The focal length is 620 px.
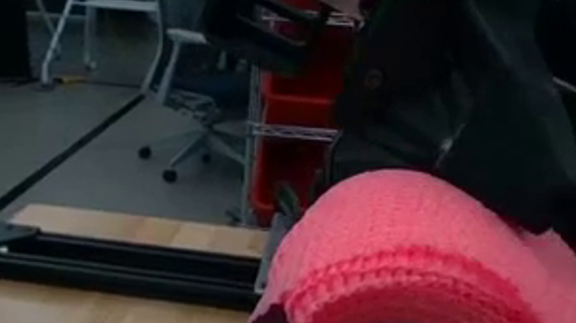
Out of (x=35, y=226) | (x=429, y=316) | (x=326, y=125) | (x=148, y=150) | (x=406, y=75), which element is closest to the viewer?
(x=429, y=316)

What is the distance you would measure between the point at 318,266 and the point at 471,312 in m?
0.023

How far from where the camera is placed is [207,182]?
2.946 m

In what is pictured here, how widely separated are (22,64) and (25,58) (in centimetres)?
5.0

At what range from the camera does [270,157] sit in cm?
193.3

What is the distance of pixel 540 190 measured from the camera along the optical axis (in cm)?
11.8

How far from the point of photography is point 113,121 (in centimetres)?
382.1

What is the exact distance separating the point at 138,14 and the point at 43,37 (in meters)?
0.747

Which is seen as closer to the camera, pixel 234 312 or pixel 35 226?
pixel 234 312

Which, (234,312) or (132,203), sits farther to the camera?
(132,203)

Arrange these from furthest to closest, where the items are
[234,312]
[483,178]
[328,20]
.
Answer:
1. [234,312]
2. [328,20]
3. [483,178]

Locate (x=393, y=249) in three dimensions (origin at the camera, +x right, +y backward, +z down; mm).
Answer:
(16, -93, 13)

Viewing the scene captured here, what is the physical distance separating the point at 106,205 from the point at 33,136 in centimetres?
105.9

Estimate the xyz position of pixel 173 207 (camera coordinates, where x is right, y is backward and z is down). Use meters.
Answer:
(-0.494, -2.636, 0.200)

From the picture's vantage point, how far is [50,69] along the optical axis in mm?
4574

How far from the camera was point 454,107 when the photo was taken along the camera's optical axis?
15.4cm

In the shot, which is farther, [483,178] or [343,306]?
[483,178]

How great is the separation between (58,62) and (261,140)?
3.342 meters

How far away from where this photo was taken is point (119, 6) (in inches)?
183.63

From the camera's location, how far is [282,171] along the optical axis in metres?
1.949

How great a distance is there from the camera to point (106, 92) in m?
4.489

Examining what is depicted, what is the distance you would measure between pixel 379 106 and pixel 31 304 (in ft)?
1.541

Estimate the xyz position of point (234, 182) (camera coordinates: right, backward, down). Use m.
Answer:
(-0.260, -2.975, 0.105)
